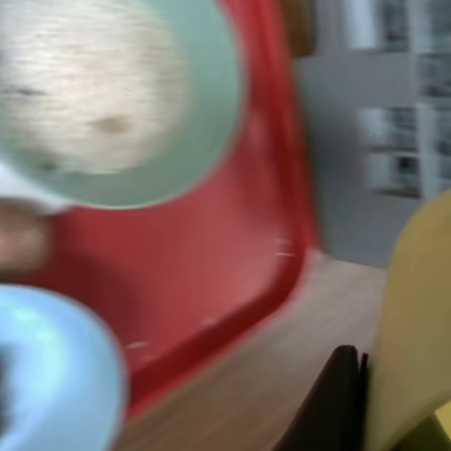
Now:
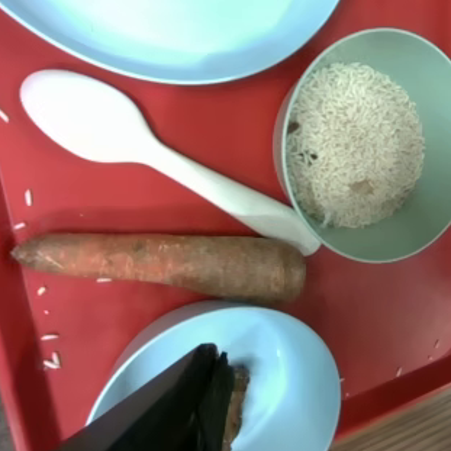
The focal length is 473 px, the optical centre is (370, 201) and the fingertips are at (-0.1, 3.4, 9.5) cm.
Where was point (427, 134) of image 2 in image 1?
[184, 57]
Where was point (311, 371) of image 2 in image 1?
[82, 348]
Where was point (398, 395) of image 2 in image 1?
[209, 345]
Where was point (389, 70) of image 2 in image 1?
out of view
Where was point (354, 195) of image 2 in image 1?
[101, 135]
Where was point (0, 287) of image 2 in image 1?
out of view
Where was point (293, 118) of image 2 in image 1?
out of view
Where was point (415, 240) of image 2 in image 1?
[186, 177]
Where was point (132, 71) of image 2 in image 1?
out of view
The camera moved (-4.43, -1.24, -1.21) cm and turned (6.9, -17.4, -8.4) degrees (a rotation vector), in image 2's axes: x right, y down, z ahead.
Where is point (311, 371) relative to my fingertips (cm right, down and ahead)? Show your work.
Same point in image 1: (82, 348)
Lens distortion: small
Corrected for the turn = (82, 348) rotated by (-6.9, 17.4, 8.4) degrees = (226, 359)
Shift in x = 226 - 311 = -85 px
Pixels from centre = 226 - 370 = -144 px
Depth = (focal length * move right - pixels from centre * move ahead) / shift = (473 * (-4.43) - (-144) * (-1.21)) / (-85) = (-2095.39 - 174.24) / (-85) = -2269.63 / (-85) = 26.7 cm
Right of the camera = (x - centre x) * depth / focal length = (311 - 370) * 26.7 / 473 = -3.3 cm
Down from the camera = (y - centre y) * depth / focal length = (371 - 201) * 26.7 / 473 = 9.6 cm
From the fingertips = (right, down, depth) - fingertips = (-3.3, 9.6, 26.7) - (-0.1, 3.4, 9.5) = (-3.2, 6.2, 17.2) cm
Would closing now pinch that exact spot? no
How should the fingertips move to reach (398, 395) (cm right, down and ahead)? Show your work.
Same point in image 1: (209, 345)
Lens distortion: small
Corrected for the turn = (209, 345) rotated by (-6.9, 17.4, 8.4) degrees = (332, 384)
Shift in x = 332 - 398 = -66 px
Pixels from centre = 332 - 370 = -38 px
Depth = (focal length * move right - pixels from centre * move ahead) / shift = (473 * (-4.43) - (-38) * (-1.21)) / (-66) = (-2095.39 - 45.98) / (-66) = -2141.37 / (-66) = 32.4 cm
Right of the camera = (x - centre x) * depth / focal length = (398 - 370) * 32.4 / 473 = 1.9 cm
Down from the camera = (y - centre y) * depth / focal length = (395 - 201) * 32.4 / 473 = 13.3 cm
From the fingertips = (right, down, depth) - fingertips = (1.9, 13.3, 32.4) - (-0.1, 3.4, 9.5) = (2.0, 9.9, 22.9) cm
Would closing now pinch that exact spot? no
